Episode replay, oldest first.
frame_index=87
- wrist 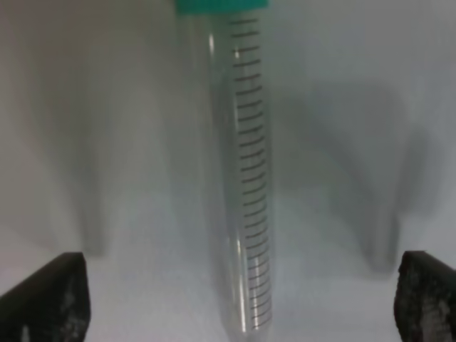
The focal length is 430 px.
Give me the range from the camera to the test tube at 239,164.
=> 127 mm
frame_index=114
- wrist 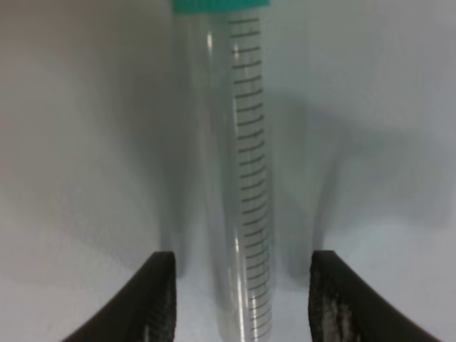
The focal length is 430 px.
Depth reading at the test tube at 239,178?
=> 124 mm
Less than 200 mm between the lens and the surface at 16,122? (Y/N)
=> Y
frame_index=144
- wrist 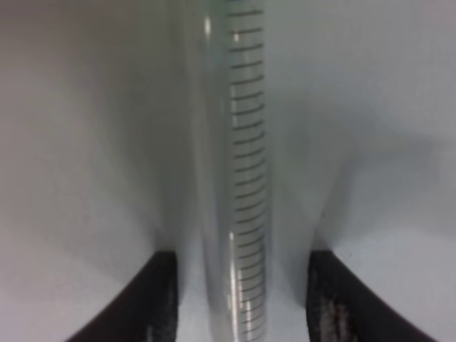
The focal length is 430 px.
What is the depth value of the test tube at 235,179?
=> 115 mm
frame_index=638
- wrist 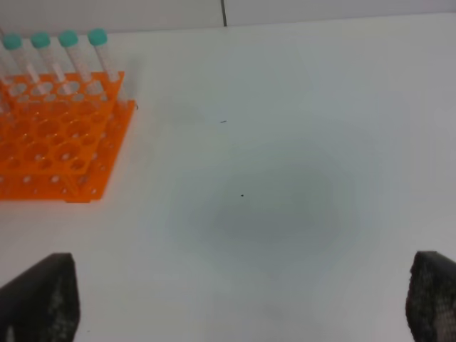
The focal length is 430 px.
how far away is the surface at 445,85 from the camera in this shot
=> 577 mm
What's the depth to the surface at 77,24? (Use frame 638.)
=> 716 mm
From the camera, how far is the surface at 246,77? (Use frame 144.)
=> 106 mm
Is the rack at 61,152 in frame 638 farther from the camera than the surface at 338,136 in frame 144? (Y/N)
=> Y
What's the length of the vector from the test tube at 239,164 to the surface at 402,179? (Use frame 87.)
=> 48 mm
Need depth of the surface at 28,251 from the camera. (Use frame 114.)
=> 131 mm
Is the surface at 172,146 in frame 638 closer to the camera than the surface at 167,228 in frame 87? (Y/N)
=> N
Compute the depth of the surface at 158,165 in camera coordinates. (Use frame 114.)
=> 123 mm
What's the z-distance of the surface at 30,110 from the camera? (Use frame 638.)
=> 536 mm
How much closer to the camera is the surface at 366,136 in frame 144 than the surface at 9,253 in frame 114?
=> 21 mm
